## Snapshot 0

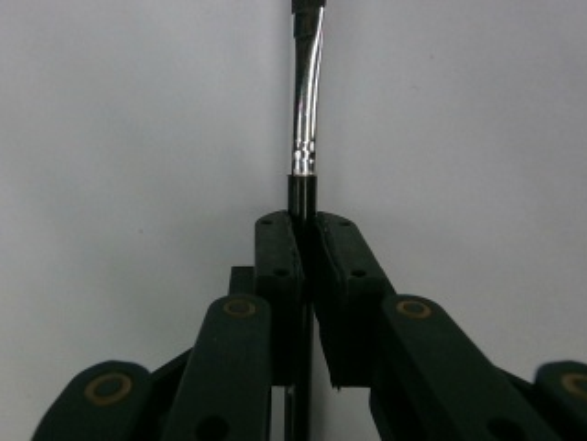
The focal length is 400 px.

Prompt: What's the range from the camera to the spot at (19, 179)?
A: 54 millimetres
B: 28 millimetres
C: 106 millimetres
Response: C: 106 millimetres

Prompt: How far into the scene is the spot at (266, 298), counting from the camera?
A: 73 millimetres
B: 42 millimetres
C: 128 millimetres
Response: A: 73 millimetres

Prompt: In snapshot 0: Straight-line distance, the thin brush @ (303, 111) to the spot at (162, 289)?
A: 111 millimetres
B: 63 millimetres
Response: B: 63 millimetres

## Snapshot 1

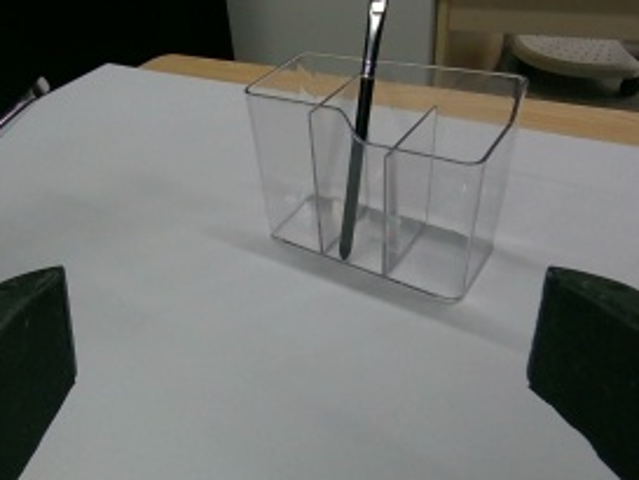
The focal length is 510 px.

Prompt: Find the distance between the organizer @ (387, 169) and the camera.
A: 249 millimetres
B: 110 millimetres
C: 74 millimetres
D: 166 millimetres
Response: A: 249 millimetres

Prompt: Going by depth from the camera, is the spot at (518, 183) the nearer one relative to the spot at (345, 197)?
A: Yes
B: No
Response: B: No

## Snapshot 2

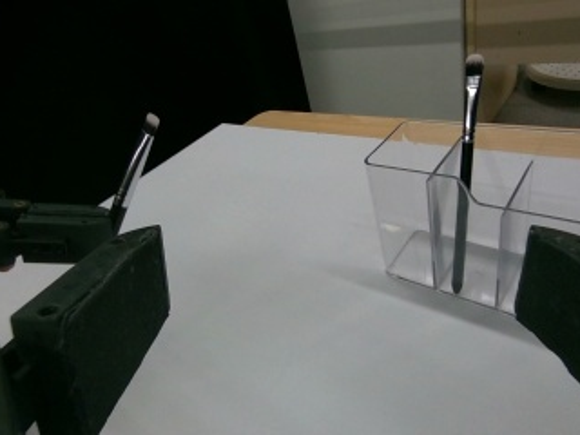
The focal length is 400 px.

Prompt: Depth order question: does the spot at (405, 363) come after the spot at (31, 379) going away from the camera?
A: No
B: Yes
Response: B: Yes

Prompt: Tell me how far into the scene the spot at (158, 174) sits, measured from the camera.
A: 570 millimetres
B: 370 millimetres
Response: A: 570 millimetres

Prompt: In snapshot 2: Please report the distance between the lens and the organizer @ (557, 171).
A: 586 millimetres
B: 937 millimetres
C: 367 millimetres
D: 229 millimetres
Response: D: 229 millimetres

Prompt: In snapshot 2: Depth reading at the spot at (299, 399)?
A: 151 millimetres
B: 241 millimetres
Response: B: 241 millimetres

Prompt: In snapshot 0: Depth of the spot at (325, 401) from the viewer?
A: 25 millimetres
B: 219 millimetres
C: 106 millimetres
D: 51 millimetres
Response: C: 106 millimetres

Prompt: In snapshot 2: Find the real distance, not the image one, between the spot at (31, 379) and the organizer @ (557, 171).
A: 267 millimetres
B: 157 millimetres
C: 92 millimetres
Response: A: 267 millimetres

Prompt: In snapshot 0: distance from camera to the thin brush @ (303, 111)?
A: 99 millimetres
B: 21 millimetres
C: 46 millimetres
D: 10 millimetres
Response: A: 99 millimetres

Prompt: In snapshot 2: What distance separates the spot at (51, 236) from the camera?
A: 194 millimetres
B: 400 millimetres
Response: A: 194 millimetres

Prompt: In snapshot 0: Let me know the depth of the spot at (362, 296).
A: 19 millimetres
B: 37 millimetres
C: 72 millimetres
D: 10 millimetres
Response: C: 72 millimetres

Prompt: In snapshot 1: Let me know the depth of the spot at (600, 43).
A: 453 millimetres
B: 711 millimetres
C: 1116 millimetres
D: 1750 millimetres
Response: D: 1750 millimetres

